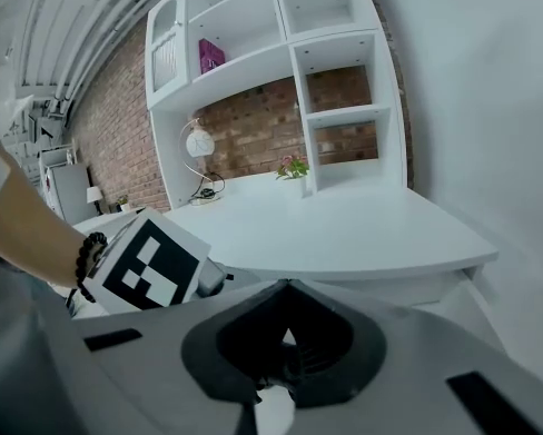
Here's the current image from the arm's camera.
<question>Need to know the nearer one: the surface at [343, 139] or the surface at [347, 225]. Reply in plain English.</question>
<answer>That's the surface at [347, 225].</answer>
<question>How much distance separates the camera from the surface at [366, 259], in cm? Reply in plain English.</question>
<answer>The camera is 20.9 centimeters from the surface at [366, 259].</answer>
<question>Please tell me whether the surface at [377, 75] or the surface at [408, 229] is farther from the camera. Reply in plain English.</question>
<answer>I'd go with the surface at [377, 75].</answer>
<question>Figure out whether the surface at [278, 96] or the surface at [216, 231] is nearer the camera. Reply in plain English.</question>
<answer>That's the surface at [216, 231].</answer>
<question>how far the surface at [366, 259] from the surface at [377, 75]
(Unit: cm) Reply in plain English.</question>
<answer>60.9 centimeters</answer>
